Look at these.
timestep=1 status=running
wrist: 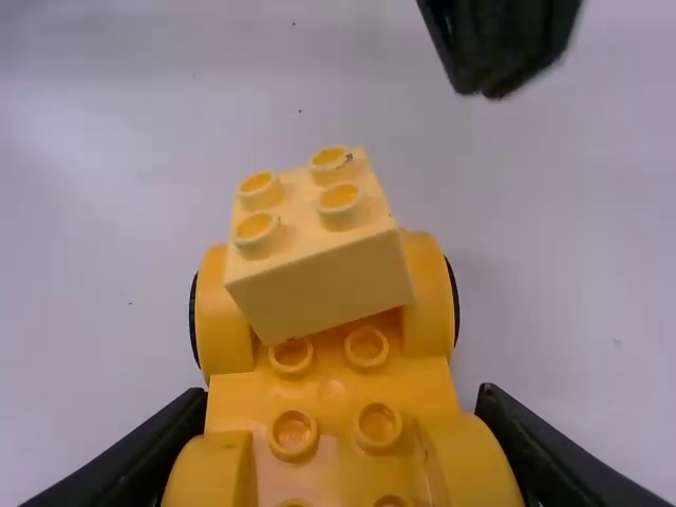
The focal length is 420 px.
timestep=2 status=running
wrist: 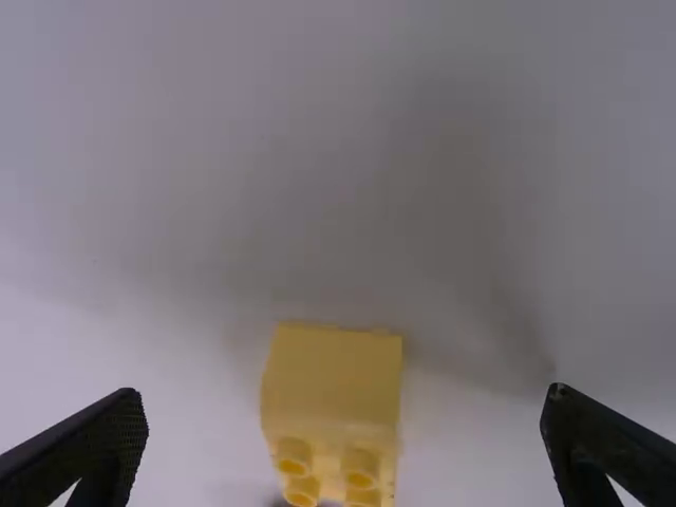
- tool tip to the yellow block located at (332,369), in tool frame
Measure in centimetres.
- left: 0.2 cm, up: 0.8 cm and forward: 0.4 cm
